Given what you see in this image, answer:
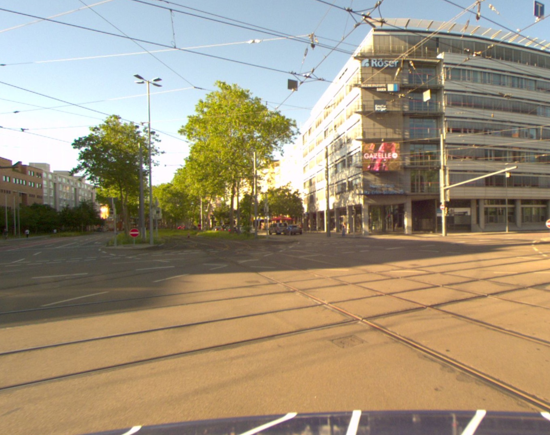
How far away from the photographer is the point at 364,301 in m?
8.08

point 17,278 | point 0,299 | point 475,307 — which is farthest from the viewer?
point 17,278

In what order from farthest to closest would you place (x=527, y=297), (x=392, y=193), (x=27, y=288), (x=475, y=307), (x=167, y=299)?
1. (x=392, y=193)
2. (x=27, y=288)
3. (x=167, y=299)
4. (x=527, y=297)
5. (x=475, y=307)

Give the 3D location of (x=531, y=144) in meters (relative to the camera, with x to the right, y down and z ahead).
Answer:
(33.67, -9.76, 42.22)

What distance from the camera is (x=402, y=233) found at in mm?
46559

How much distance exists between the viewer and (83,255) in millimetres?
25829

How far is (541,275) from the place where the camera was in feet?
34.2

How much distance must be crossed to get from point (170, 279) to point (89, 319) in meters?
4.89

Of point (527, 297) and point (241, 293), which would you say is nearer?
point (527, 297)

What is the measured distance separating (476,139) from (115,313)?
4476cm

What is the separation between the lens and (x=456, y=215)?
43.1 m

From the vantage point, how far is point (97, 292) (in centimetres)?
1097

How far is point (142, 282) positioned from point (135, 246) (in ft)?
66.2

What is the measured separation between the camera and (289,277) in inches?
465

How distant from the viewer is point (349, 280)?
1055cm

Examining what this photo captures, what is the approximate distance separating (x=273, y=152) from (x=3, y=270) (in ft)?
115

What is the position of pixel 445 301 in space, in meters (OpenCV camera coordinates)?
(3.84, 1.86, 7.53)

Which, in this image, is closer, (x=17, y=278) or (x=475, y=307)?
(x=475, y=307)

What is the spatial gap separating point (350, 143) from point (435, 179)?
12.3 meters

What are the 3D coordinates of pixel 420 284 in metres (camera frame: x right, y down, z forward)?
(4.20, 1.90, 9.80)

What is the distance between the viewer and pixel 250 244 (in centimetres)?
3224

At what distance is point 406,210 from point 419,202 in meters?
6.45

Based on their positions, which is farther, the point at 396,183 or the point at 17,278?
the point at 396,183
